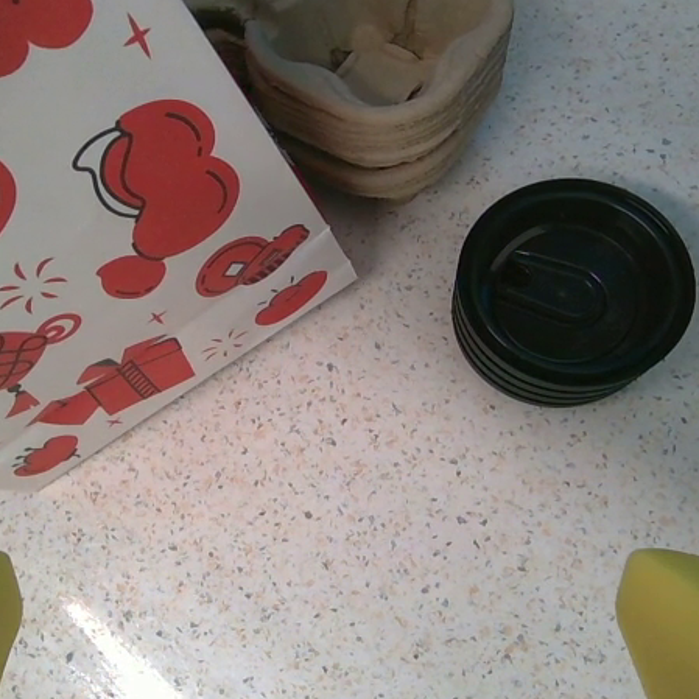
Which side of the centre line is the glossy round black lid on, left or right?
Right.
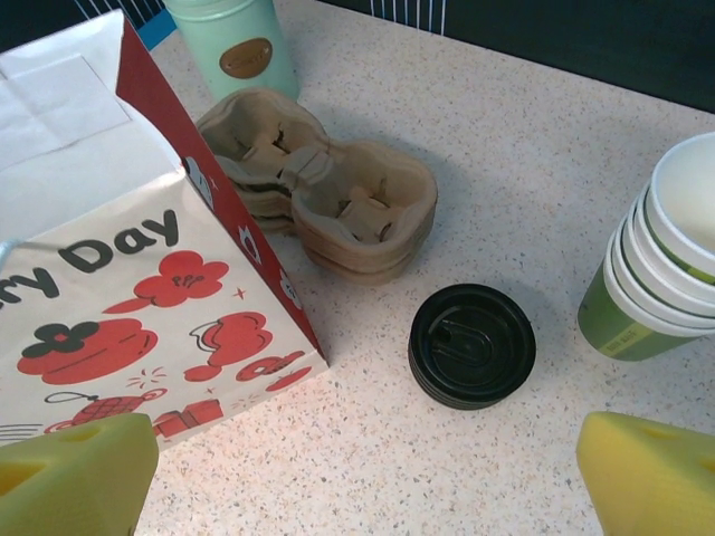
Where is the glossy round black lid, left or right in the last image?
Right.
